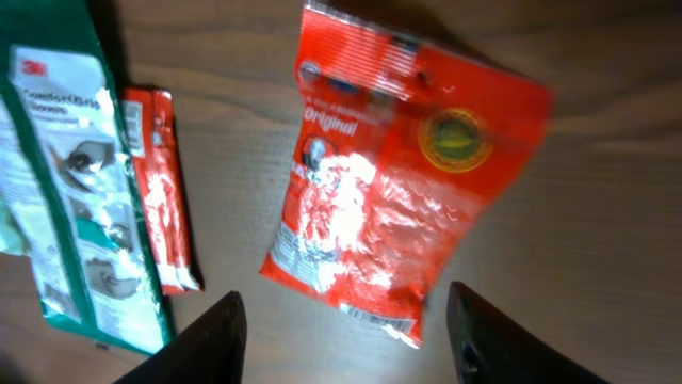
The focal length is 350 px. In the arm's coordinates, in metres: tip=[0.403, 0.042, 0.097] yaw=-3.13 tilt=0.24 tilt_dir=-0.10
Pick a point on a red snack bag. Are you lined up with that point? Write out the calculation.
Red snack bag: pixel (422, 129)
Spot straight below the gripper: (376, 205)
Offset right in the image ≈ 0.017 m
Offset up in the image ≈ 0.035 m
Image right, in the arm's axes = (cos(yaw), sin(yaw)) = (cos(-3.13), sin(-3.13)) = (-1.000, -0.012)
Image up, in the arm's axes = (-sin(yaw), cos(yaw)) = (0.012, -1.000)
Move = offset right · image right + offset up · image up = 0.017 · (-1.000, -0.012) + 0.035 · (0.012, -1.000) = (-0.017, -0.035) m
Target = tip + move = (0.403, 0.042) + (-0.017, -0.035) = (0.386, 0.007) m
Distance to move = √((-0.017)² + (-0.035)²) = 0.039 m
Lined up (within 0.02 m)? 0.039 ≥ 0.02, so no
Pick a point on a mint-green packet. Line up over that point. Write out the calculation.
Mint-green packet: pixel (69, 192)
Spot straight below the gripper: (376, 205)
Offset right in the image ≈ -0.209 m
Offset up in the image ≈ -0.025 m, after correcting for the viewing angle (in raw pixels, the point is above the landing spot)
Image right, in the arm's axes = (cos(yaw), sin(yaw)) = (cos(-3.13), sin(-3.13)) = (-1.000, -0.012)
Image up, in the arm's axes = (-sin(yaw), cos(yaw)) = (0.012, -1.000)
Move = offset right · image right + offset up · image up = -0.209 · (-1.000, -0.012) + (-0.025) · (0.012, -1.000) = (0.209, 0.028) m
Target = tip + move = (0.403, 0.042) + (0.209, 0.028) = (0.612, 0.070) m
Distance to move = √(0.209² + 0.028²) = 0.211 m
Lined up before the move (within 0.02 m)? 0.211 ≥ 0.02, so no
